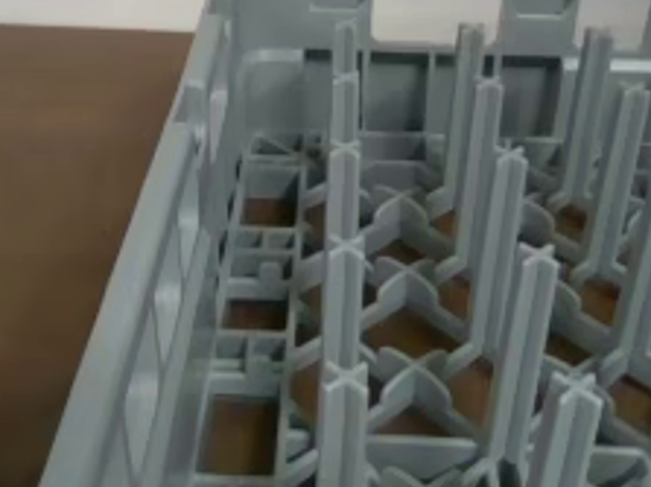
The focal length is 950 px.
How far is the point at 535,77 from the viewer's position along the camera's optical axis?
0.462 meters

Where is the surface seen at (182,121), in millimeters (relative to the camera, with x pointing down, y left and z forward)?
(-41, 48, 314)

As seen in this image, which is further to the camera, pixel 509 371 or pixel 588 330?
pixel 588 330

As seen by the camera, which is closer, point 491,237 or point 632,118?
point 491,237

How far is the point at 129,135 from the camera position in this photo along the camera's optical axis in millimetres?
509

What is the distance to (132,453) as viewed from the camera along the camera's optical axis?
22.6cm

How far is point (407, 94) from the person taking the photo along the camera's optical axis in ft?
1.559

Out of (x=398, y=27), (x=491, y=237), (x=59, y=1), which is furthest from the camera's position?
(x=59, y=1)

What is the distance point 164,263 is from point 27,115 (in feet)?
0.994

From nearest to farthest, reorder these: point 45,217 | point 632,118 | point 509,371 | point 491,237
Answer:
point 509,371
point 491,237
point 632,118
point 45,217

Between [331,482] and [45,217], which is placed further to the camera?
[45,217]

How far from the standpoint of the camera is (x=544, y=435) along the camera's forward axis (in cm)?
23.2

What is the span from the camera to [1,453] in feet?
1.064

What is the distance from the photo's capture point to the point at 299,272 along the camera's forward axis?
382 millimetres

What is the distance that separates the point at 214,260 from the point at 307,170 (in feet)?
0.355

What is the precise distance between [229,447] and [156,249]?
0.097m

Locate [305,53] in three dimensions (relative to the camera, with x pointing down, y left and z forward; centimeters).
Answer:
(-9.2, 1.0, 45.4)

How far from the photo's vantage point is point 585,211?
445mm

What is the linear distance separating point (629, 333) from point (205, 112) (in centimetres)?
17.0

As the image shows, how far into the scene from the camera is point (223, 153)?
38.6cm

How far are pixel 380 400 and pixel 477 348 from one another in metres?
0.051

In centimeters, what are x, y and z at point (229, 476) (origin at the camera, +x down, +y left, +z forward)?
(7.4, 3.1, 31.1)

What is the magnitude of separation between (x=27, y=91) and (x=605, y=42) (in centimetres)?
32.4
